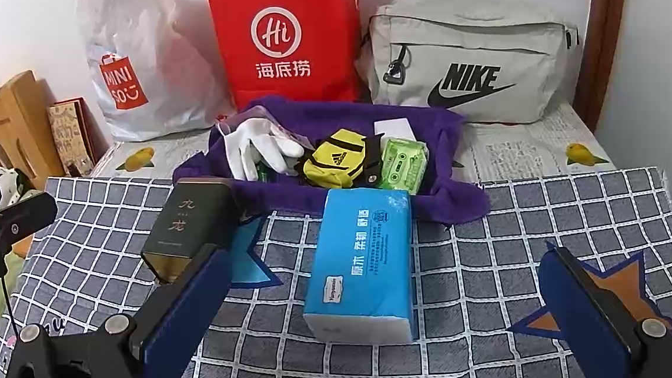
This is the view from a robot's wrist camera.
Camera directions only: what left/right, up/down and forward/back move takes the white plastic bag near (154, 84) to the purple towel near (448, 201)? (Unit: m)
right: 0.444 / down: 0.160 / back: 0.088
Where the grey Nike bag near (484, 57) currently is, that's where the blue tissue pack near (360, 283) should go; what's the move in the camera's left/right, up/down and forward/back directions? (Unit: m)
right: 0.177 / up: 0.253 / forward: 0.258
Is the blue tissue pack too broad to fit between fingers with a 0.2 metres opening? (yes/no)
no
